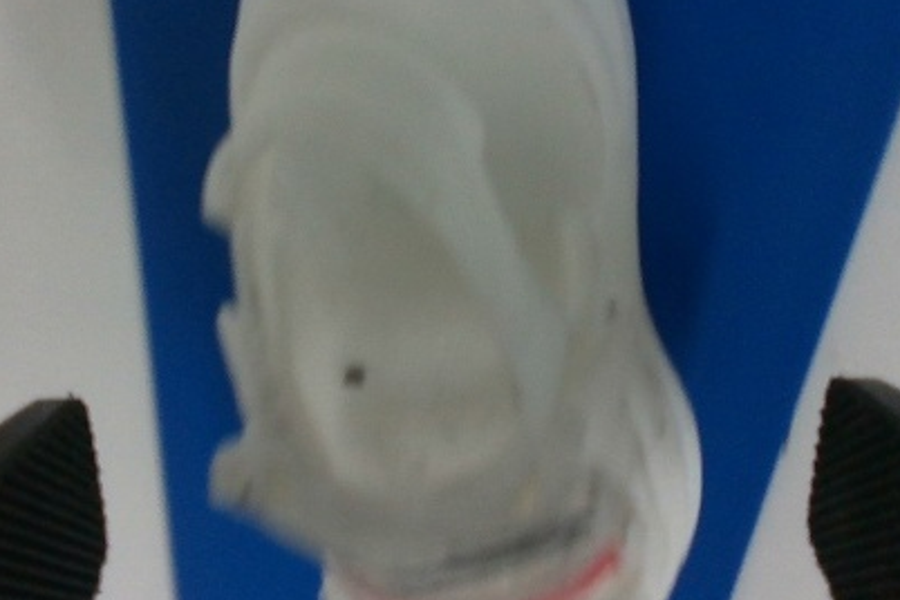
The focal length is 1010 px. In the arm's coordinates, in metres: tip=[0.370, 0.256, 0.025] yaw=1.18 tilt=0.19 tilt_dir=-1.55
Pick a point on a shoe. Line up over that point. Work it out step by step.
Shoe: pixel (444, 256)
Spot straight below the gripper: (480, 449)
Offset right in the image ~ -0.005 m
Offset up in the image ~ 0.024 m
Image right, in the arm's axes = (cos(yaw), sin(yaw)) = (cos(1.18), sin(1.18)) = (0.381, 0.925)
Image up, in the arm's axes = (-sin(yaw), cos(yaw)) = (-0.925, 0.381)
Move = offset right * image right + offset up * image up = -0.005 * (0.381, 0.925) + 0.024 * (-0.925, 0.381) = (-0.024, 0.005) m
Target = tip + move = (0.370, 0.256) + (-0.024, 0.005) = (0.346, 0.261) m
Distance to move = sqrt((-0.024)**2 + 0.005**2) = 0.025 m
Lined up before moving (within 0.02 m)? 0.025 >= 0.02, so no
